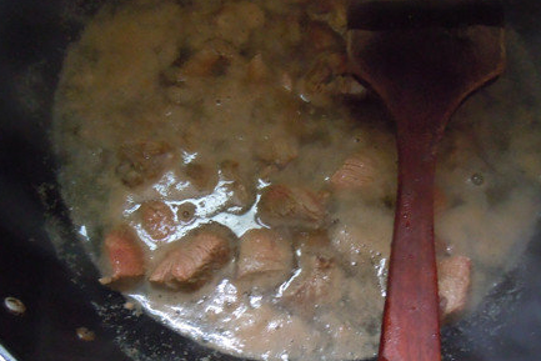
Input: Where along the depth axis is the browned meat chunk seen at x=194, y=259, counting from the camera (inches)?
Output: The camera is separated from the browned meat chunk seen at x=194, y=259 by 15.2in.
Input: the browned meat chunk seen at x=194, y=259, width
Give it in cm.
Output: The browned meat chunk seen at x=194, y=259 has a width of 2.0cm.
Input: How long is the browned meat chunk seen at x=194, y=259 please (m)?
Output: In the real world, the longest dimension of the browned meat chunk seen at x=194, y=259 is about 0.035m.
